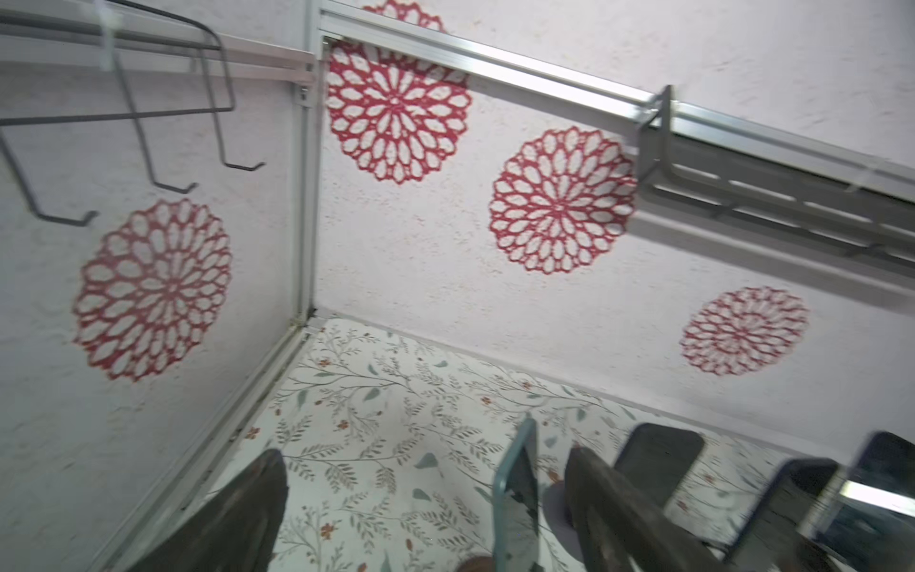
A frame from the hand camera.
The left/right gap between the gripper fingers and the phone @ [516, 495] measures 60mm to the right.
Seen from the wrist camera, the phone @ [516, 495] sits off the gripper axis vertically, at 130mm down.
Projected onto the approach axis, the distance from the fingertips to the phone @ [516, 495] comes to 72mm.
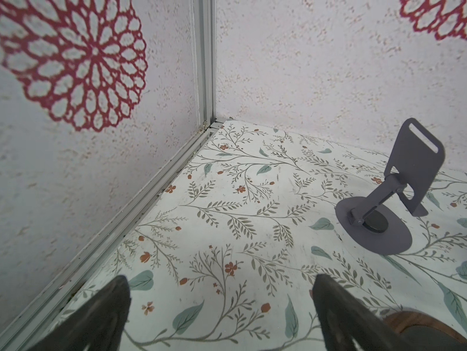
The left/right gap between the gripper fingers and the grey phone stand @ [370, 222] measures 190mm to the right.
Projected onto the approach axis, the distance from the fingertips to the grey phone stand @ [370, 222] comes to 134mm.
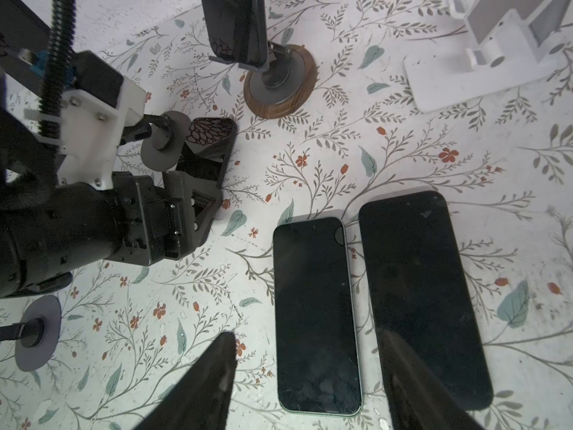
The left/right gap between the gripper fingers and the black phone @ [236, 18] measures 61mm to the left.
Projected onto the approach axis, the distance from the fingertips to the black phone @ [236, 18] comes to 196mm.
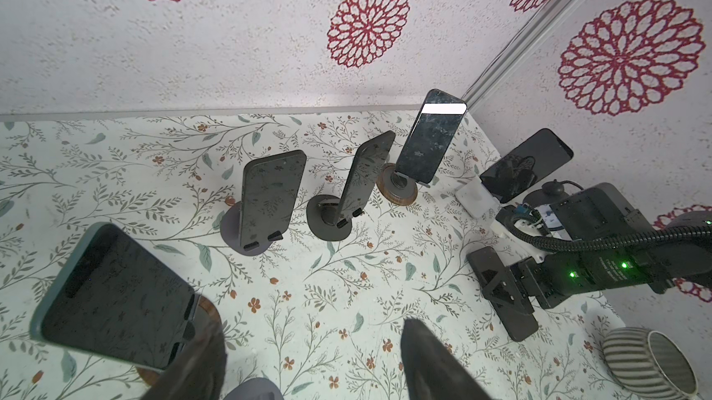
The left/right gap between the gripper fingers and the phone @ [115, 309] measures 143mm to the left.
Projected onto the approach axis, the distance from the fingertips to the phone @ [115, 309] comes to 80mm.
